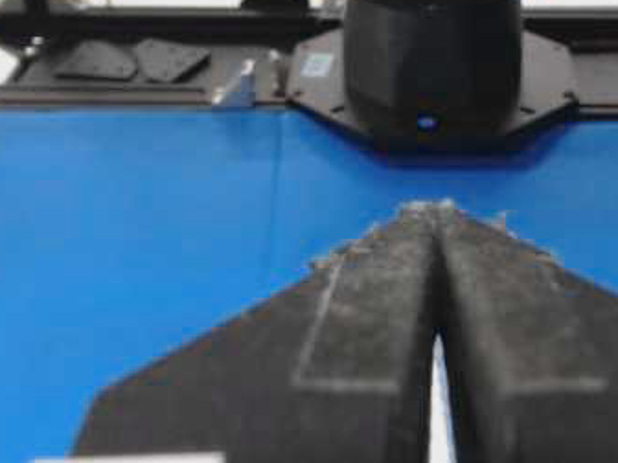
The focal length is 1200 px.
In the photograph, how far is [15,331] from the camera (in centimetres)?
60.1

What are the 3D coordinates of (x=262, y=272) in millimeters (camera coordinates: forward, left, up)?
(632, 24, -22)

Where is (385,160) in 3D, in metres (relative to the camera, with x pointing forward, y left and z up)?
(0.726, -0.046, 0.043)

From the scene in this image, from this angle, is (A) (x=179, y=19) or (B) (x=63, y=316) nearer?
(B) (x=63, y=316)

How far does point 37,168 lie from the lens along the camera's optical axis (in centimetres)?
73.9

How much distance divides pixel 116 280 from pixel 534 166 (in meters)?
0.256

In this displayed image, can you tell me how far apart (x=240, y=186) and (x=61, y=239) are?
107mm

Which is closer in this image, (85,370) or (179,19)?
(85,370)

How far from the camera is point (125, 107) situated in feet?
2.636

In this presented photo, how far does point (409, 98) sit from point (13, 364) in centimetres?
28.2

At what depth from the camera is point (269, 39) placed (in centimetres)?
87.1

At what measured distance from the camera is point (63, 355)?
0.583 meters

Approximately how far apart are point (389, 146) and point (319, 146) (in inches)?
1.97

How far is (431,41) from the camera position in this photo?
0.695 meters

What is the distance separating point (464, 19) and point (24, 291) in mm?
288

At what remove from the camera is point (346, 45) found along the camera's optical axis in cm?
74.5

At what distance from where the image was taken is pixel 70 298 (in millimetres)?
622

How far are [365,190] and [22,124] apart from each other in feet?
0.788

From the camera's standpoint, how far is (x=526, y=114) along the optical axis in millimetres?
720

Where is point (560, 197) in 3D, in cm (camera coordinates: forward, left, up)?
(68.0, -14.4, 1.9)
